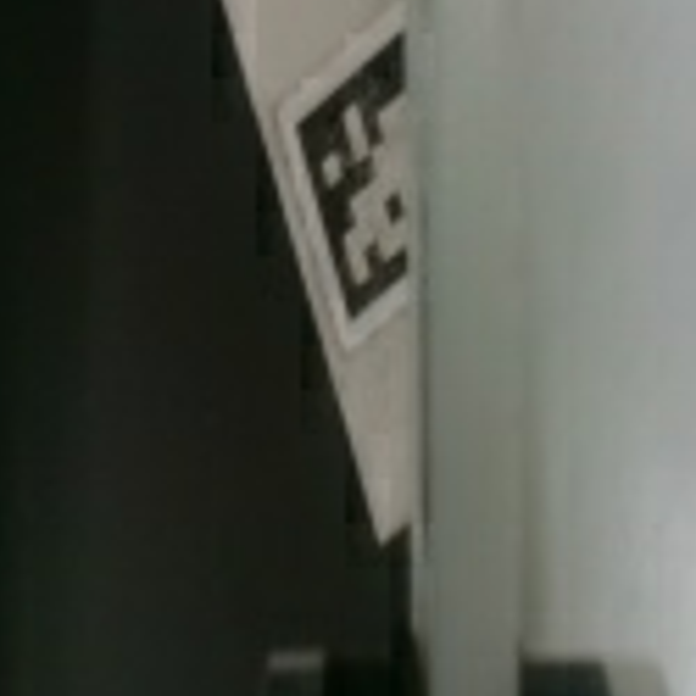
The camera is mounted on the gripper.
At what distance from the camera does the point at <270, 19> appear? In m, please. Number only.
0.140

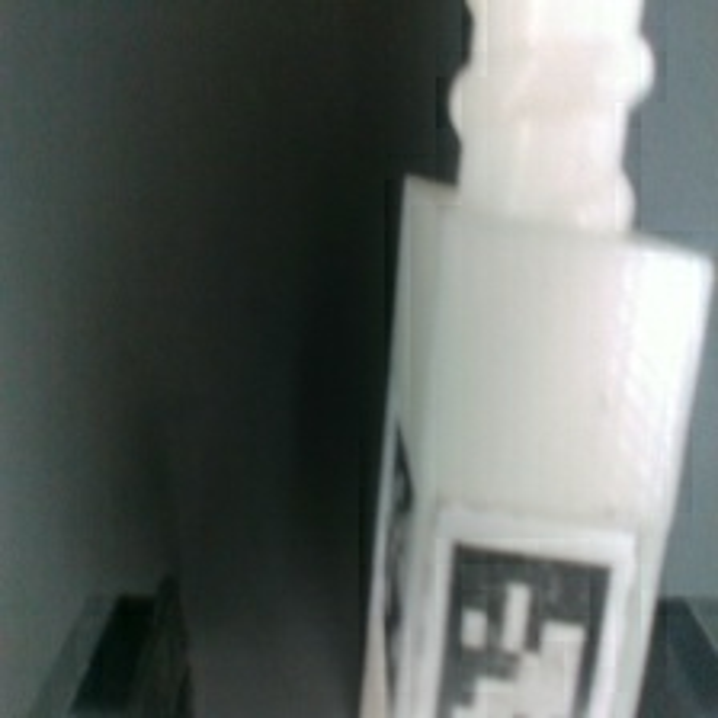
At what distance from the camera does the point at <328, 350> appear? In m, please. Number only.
0.086

